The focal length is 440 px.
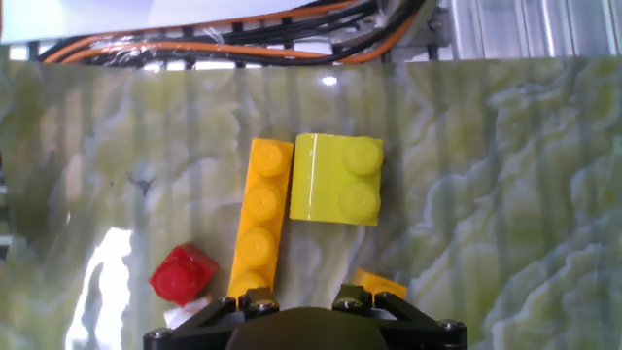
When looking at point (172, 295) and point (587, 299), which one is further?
point (587, 299)

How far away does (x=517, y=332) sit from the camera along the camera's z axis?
13.53 inches

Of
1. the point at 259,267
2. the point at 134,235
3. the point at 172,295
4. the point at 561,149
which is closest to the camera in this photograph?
the point at 172,295

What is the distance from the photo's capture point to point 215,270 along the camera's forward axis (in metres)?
0.31

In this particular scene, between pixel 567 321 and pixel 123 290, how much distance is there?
13.47 inches

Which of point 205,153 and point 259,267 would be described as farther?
point 205,153

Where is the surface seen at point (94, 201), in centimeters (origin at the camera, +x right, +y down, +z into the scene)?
(-16.4, 2.3, 33.1)

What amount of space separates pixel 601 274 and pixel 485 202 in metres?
0.11

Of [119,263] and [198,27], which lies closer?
[119,263]

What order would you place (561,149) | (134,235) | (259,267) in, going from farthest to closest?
(561,149) > (134,235) > (259,267)

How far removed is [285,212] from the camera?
341 mm

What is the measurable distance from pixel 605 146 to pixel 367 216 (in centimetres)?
22.5

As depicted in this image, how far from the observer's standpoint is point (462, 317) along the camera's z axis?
34.2cm

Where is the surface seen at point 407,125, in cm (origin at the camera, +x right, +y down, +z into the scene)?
(7.6, -3.7, 35.6)

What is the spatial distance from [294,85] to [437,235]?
16.5cm

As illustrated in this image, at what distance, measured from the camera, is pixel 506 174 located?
0.36 m

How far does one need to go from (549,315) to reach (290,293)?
20.5 centimetres

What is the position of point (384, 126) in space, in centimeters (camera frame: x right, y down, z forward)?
(5.7, -3.6, 35.4)

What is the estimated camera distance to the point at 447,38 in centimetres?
36.7

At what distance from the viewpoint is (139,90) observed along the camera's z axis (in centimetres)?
34.1

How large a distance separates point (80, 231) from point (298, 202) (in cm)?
16.5

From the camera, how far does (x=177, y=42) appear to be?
1.134 feet

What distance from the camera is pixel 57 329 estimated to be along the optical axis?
0.32m
